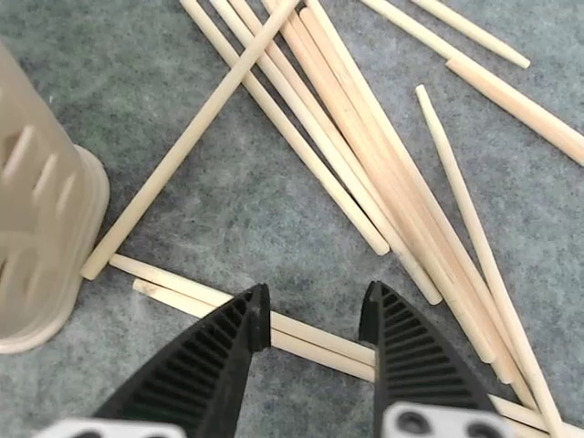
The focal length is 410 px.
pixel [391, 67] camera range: 0.190 metres
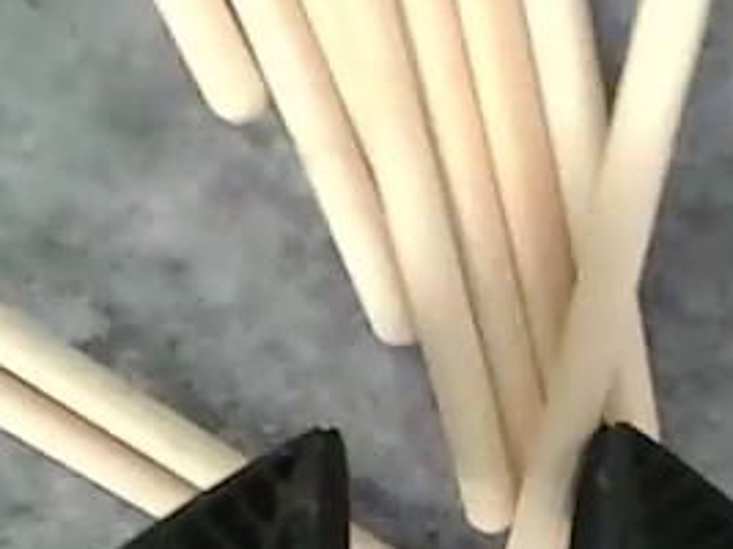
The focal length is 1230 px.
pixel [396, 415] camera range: 0.135 metres
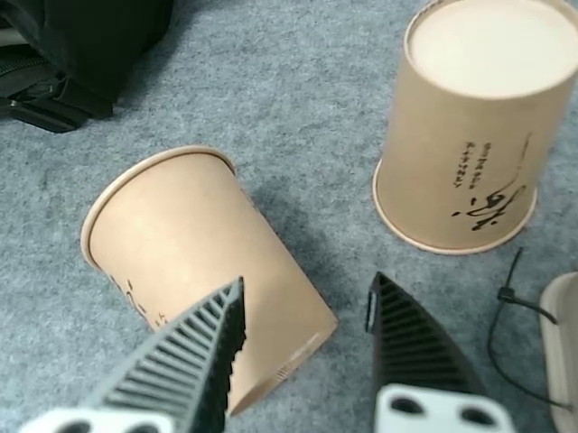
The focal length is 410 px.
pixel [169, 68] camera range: 0.307 metres
